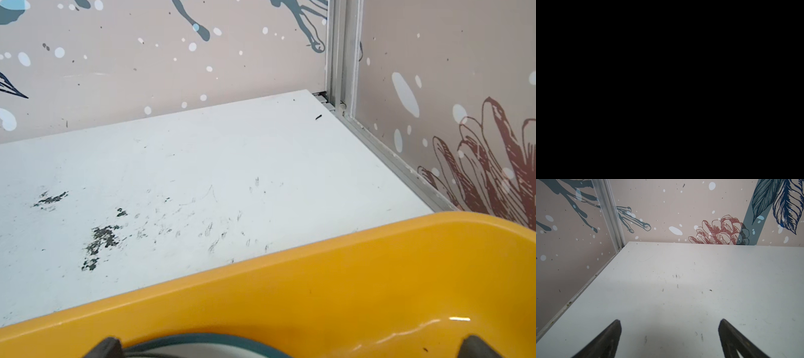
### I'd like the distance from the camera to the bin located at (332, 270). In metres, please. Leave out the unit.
0.184

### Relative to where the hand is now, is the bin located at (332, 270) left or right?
right

